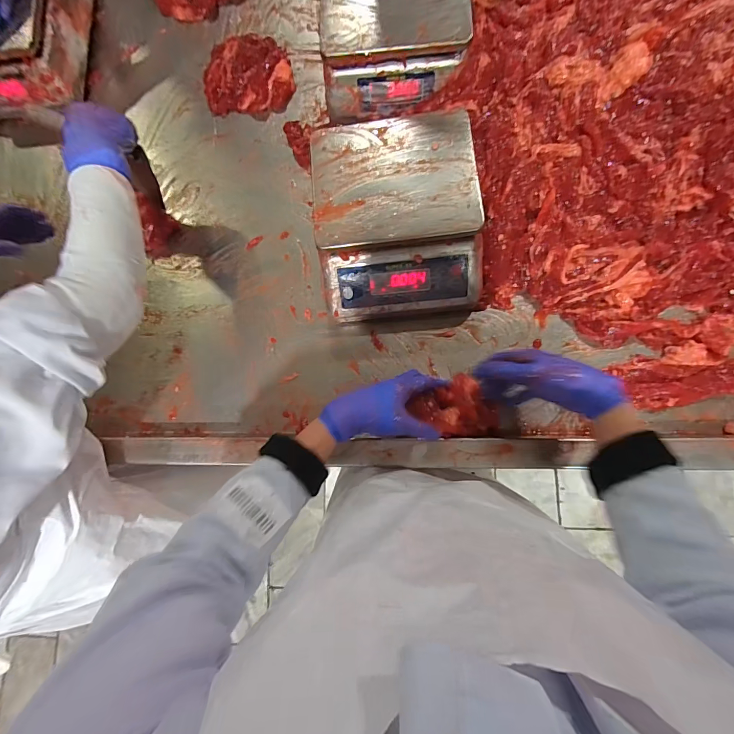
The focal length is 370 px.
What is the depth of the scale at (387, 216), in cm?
52.9
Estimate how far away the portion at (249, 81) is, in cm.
68.0
